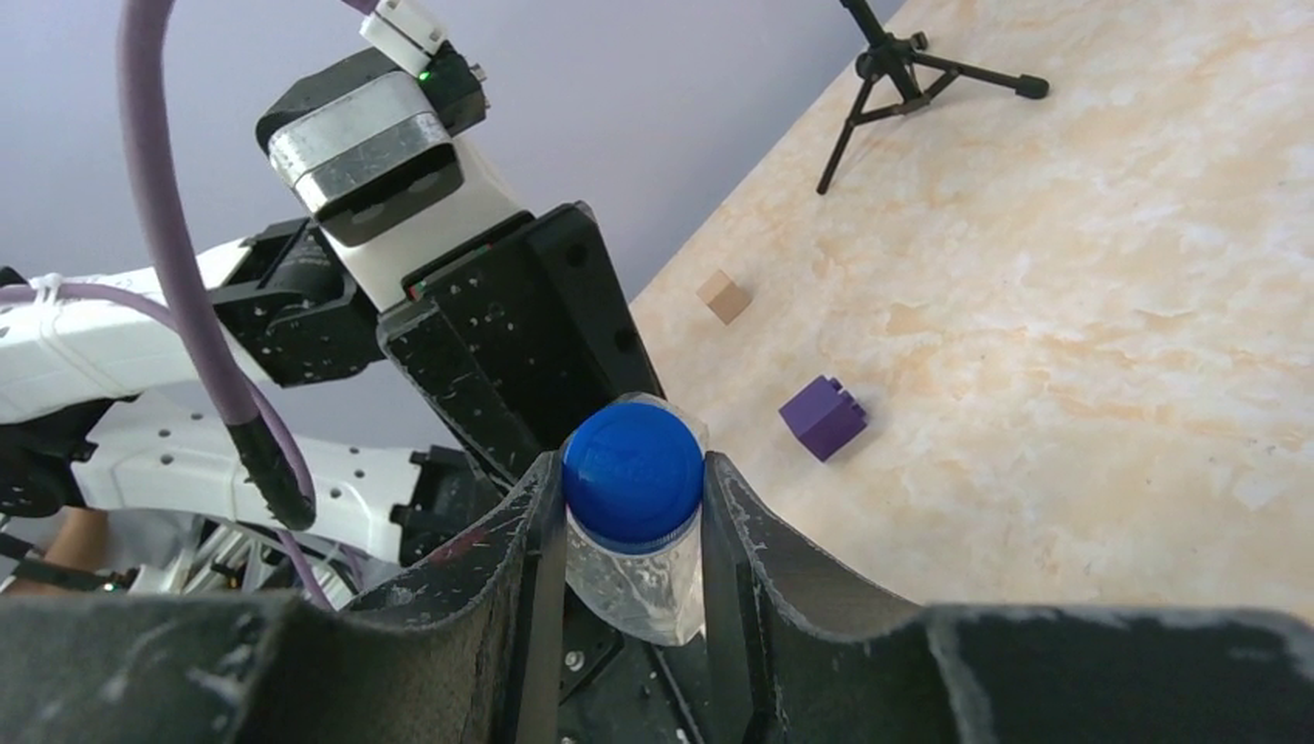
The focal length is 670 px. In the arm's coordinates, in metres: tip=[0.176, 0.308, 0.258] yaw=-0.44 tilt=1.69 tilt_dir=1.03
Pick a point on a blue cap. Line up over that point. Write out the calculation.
Blue cap: at (631, 470)
Where the gripper would land: (639, 469)
Error right in the picture ~ 0.006 m
Error up in the picture ~ -0.011 m
Picture right, in the arm's axes = (cos(yaw), sin(yaw)) = (cos(-0.44), sin(-0.44)) = (0.905, -0.426)
Picture up, in the arm's axes = (-sin(yaw), cos(yaw)) = (0.426, 0.905)
Move = error right * picture right + error up * picture up = 0.006 * (0.905, -0.426) + (-0.011) * (0.426, 0.905) = (0.001, -0.013) m
Target = tip + move = (0.176, 0.308) + (0.001, -0.013) = (0.177, 0.295) m
Distance to move = sqrt(0.001**2 + (-0.013)**2) = 0.013 m
Lined up to begin with (within 0.02 m)? 0.013 < 0.02, so yes
